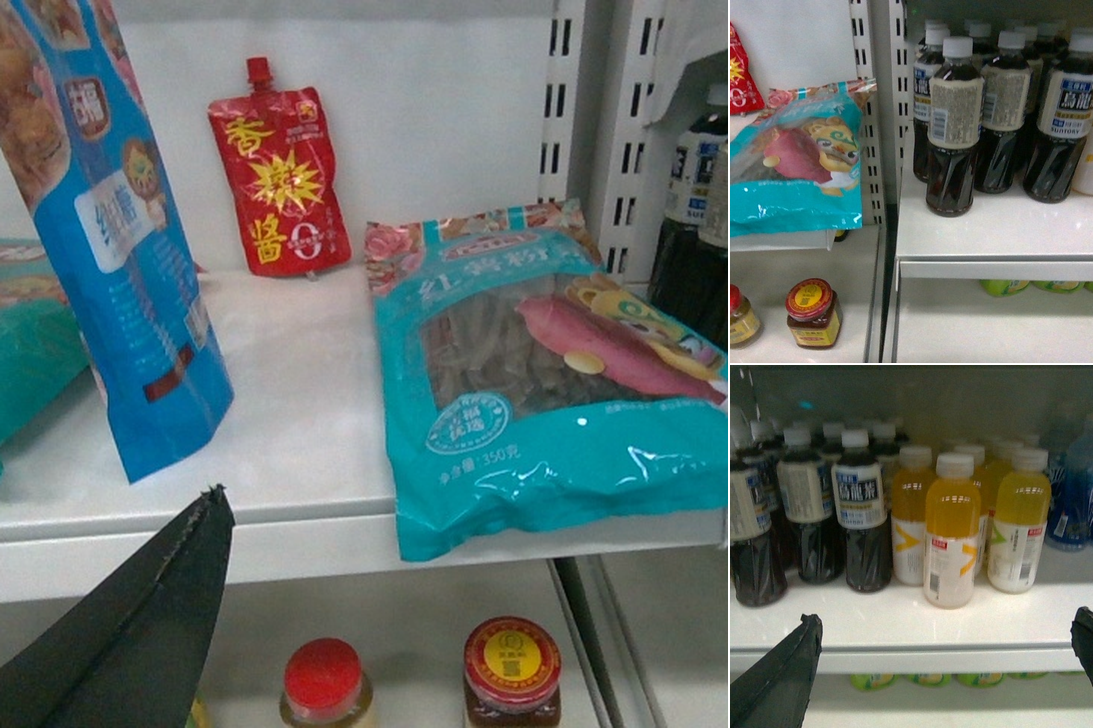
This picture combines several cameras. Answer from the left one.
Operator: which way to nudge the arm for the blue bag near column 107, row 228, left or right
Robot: left
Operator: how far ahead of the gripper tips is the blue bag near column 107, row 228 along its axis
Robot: 180 mm
